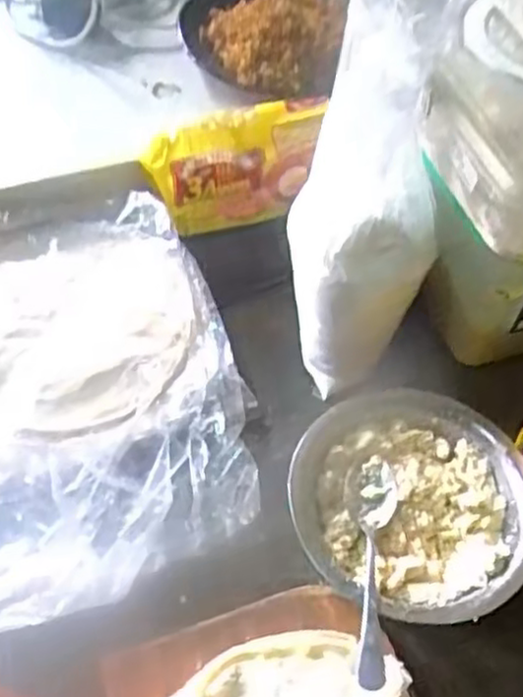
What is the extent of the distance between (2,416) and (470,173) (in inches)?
15.67

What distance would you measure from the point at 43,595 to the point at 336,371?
29.8cm

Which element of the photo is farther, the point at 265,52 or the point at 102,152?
the point at 102,152

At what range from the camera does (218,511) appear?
574mm

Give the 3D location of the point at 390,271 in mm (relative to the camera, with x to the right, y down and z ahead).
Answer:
(103, -61, 585)

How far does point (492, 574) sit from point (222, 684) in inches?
7.99

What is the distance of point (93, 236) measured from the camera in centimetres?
70.0

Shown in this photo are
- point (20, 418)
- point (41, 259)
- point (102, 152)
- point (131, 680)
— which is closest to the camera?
point (131, 680)

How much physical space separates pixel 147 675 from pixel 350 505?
0.606ft

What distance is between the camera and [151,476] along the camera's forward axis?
58.0 cm

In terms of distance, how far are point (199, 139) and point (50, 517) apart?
346 mm

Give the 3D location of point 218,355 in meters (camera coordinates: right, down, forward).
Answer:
(-0.036, 0.007, 0.627)

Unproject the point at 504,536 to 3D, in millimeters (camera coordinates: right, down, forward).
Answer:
(184, 142, 539)

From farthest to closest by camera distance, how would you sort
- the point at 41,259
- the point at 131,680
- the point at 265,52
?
the point at 265,52 → the point at 41,259 → the point at 131,680

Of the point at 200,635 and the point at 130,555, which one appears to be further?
the point at 130,555

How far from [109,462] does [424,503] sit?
246 mm

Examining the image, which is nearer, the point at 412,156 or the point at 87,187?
the point at 412,156

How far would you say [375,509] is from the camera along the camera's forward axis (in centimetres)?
53.8

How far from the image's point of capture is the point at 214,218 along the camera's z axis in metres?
0.74

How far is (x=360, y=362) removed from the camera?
66.4 cm

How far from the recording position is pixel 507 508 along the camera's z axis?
0.55 meters

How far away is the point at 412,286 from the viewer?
0.62 metres

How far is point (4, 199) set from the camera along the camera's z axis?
0.71 meters
